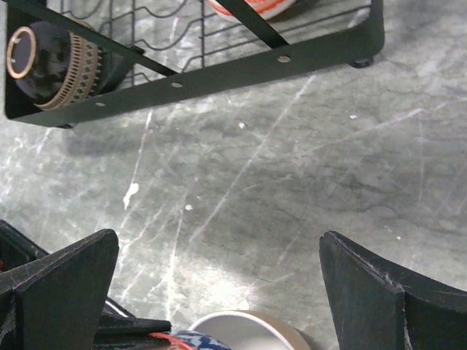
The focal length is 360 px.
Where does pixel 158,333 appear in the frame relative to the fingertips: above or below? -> Pixel 158,333 appears below the fingertips in the frame.
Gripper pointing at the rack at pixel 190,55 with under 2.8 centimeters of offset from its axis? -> no
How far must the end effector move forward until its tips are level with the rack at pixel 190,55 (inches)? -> 10.0 inches or so.
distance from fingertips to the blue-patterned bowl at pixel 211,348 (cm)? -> Distance is 9.0 centimeters.
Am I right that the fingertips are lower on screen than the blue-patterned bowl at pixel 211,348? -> No.
